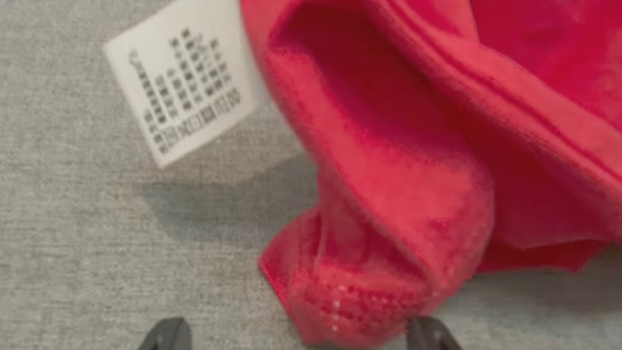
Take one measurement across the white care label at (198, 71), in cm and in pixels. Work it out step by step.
Physical size: about 2.5 cm
Edge pixels: (164, 8), (229, 128)
Apparent size = sqrt((229 - 164)^2 + (128 - 8)^2) = 136 px
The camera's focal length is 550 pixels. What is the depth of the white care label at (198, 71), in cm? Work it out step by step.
Depth = focal length * physical size / apparent size = 550 * 2.5 / 136 = 10.1 cm
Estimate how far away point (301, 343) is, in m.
0.111
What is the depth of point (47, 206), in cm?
12.3
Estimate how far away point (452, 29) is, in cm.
8.6
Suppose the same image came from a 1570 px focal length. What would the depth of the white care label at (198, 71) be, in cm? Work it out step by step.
Depth = focal length * physical size / apparent size = 1570 * 2.5 / 136 = 28.9 cm
